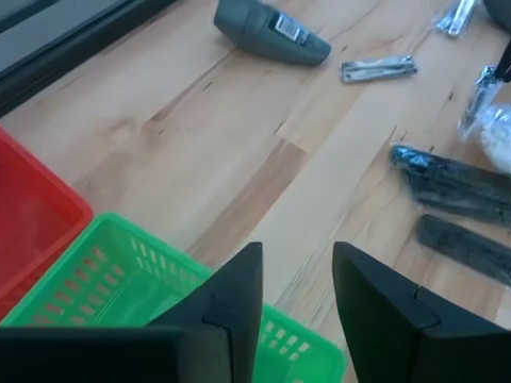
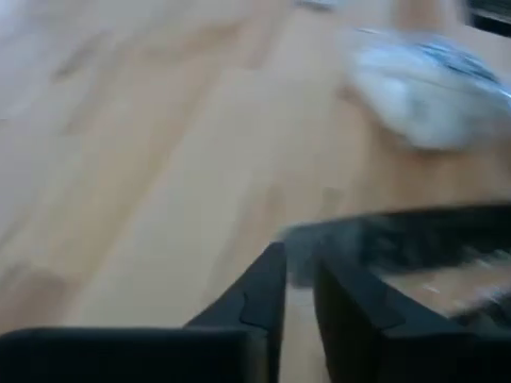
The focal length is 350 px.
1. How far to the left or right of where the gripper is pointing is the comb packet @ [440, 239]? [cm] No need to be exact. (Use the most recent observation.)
7 cm to the right.
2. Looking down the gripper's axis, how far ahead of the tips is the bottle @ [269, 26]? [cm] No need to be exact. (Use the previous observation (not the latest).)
25 cm.
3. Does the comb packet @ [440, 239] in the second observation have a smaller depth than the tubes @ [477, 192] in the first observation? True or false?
True.
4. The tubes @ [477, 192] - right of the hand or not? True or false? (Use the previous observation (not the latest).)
True.
